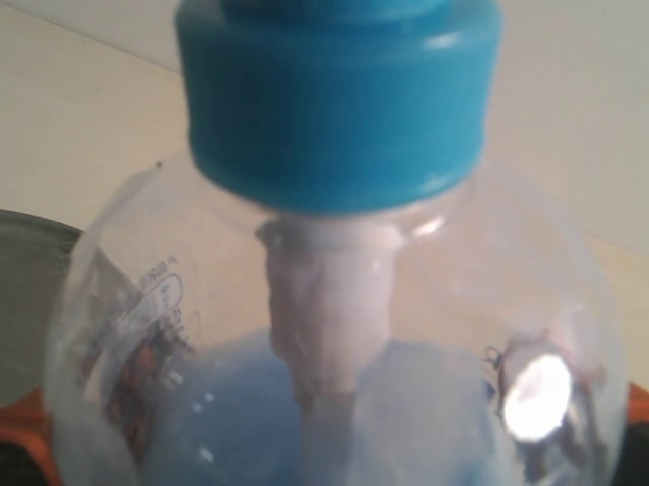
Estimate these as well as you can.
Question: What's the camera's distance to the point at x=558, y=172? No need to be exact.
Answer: 17 inches

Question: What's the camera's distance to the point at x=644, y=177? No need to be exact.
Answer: 17 inches

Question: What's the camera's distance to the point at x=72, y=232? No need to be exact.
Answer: 12 inches

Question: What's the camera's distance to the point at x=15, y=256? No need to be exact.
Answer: 11 inches

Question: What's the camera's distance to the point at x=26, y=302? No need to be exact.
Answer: 10 inches

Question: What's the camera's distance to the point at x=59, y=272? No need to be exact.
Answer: 11 inches

